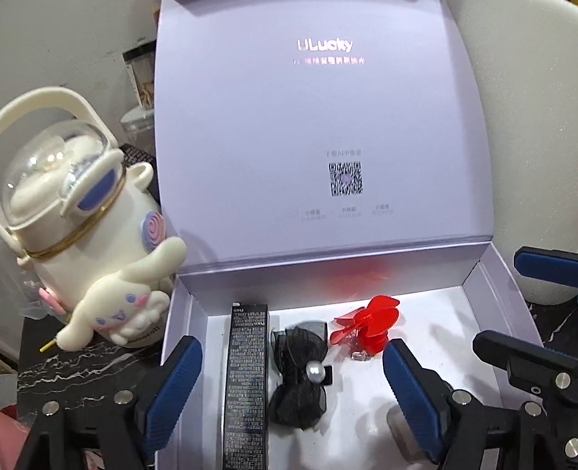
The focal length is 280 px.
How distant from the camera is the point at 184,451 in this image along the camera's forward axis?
0.366ft

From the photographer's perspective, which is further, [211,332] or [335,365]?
[211,332]

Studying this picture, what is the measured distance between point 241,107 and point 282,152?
37 mm

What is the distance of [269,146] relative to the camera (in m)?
0.154

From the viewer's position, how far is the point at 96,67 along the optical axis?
0.238 m

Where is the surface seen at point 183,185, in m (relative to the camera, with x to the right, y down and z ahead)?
(-0.063, -0.030, 0.156)

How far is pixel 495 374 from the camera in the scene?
0.472 feet

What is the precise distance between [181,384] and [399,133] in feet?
0.563

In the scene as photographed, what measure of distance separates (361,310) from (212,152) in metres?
0.135

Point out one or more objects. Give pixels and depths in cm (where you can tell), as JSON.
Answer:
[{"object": "pearl", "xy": [315, 371], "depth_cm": 13.4}, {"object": "white foam block", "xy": [539, 117]}, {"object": "grey translucent case", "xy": [401, 432], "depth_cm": 12.8}, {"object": "long black carton", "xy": [246, 388], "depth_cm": 14.4}, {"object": "small red fan", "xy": [365, 328], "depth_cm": 16.1}, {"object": "cream cartoon kettle", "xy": [74, 230], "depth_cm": 10.7}]

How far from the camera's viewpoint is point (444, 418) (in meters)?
0.057

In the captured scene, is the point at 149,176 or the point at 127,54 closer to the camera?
the point at 149,176

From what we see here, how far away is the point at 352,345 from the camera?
17.6cm

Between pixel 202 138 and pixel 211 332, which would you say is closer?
pixel 202 138

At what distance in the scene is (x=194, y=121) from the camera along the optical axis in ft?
0.496

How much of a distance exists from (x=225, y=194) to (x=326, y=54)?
10.8cm

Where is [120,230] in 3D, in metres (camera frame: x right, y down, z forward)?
(-0.089, -0.004, 0.128)

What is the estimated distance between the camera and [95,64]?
0.234 meters
